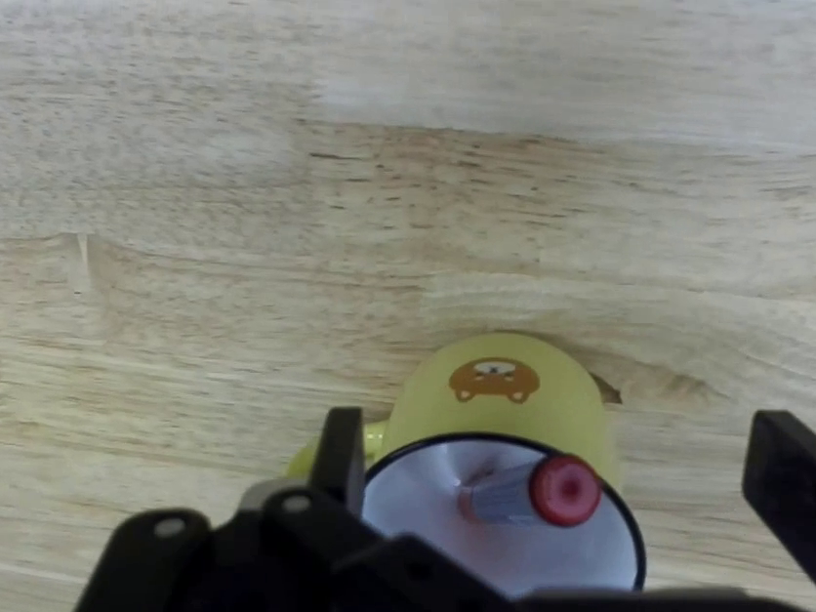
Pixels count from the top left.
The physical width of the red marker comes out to 16 mm.
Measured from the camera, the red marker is 186 mm away.
